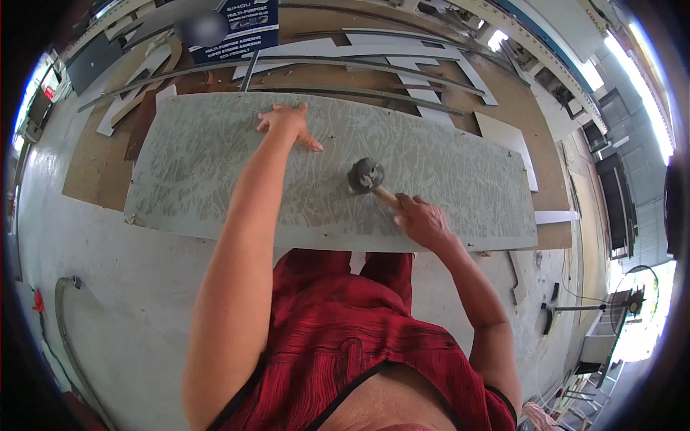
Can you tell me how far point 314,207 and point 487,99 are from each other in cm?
82.9

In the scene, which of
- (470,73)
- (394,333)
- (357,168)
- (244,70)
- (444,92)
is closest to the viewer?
(394,333)

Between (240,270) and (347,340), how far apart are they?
0.443 ft

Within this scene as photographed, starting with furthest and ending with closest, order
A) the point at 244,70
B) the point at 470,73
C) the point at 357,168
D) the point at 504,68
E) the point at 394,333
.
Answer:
1. the point at 504,68
2. the point at 470,73
3. the point at 244,70
4. the point at 357,168
5. the point at 394,333

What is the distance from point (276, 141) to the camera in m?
0.317

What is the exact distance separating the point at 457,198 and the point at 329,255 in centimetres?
35.6

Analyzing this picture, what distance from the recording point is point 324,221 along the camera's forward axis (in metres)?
0.418

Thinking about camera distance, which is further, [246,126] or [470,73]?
[470,73]

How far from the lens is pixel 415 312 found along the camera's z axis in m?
0.992

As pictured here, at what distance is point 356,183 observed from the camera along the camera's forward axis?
383 millimetres

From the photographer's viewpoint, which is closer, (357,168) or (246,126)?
(357,168)

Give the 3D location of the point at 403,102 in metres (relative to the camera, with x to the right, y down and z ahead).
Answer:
(0.171, -0.305, 0.592)

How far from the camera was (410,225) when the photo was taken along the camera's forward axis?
38.9 cm

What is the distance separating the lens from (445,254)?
1.138 ft

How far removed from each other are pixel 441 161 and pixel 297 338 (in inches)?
20.35

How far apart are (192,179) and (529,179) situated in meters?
1.068

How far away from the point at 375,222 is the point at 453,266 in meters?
0.179

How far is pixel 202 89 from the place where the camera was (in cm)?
46.8

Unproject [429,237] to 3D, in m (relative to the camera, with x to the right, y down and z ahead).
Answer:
(0.142, 0.056, 0.359)

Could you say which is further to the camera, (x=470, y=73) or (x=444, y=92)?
(x=470, y=73)

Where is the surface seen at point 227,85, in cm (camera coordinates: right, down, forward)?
(-34.2, -34.3, 50.0)

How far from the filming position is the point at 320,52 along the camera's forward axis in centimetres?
58.7

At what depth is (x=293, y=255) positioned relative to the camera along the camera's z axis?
0.531 meters
